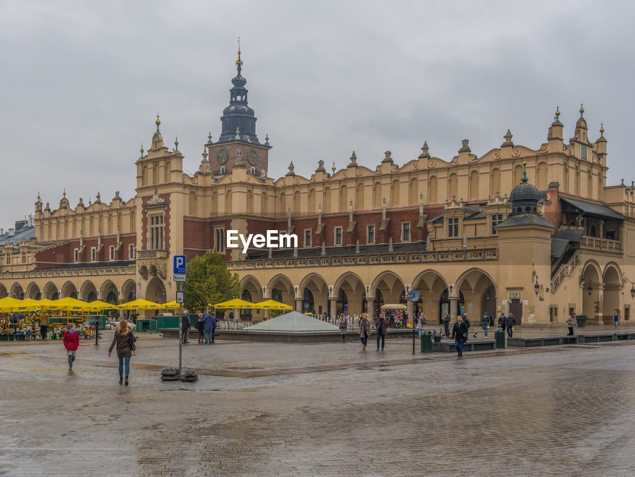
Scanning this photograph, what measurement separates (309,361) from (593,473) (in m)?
17.2

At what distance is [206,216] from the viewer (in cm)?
7898

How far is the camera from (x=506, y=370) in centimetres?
2385

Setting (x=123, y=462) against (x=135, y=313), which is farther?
(x=135, y=313)

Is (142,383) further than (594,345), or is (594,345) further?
(594,345)

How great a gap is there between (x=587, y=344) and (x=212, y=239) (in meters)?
47.6

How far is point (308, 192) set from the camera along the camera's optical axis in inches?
3061

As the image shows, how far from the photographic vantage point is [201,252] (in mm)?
77672

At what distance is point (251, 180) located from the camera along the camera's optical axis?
78.8 m

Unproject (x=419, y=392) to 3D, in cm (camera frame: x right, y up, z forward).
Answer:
(236, -356, 1810)

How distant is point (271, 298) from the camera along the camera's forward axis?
70.6m

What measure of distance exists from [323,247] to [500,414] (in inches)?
2155

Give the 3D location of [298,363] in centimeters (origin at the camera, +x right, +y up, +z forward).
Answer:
(-61, -414, 2594)

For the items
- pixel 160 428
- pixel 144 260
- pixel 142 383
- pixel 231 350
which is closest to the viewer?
pixel 160 428

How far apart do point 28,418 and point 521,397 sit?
10164 mm

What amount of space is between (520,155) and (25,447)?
55.3 m

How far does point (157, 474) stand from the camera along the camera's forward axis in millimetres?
10008

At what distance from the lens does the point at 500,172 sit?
207 feet

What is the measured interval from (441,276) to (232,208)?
89.5 ft

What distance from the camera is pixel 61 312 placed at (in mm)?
62333

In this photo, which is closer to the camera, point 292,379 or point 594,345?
point 292,379

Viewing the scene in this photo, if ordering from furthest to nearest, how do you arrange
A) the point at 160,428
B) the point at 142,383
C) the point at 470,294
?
the point at 470,294, the point at 142,383, the point at 160,428

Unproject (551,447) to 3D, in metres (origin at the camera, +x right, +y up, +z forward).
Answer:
(3.52, -3.13, 11.76)
